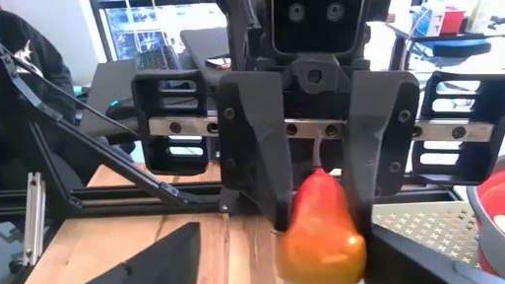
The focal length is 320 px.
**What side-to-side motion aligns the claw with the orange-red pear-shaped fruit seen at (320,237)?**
0.008 m right.

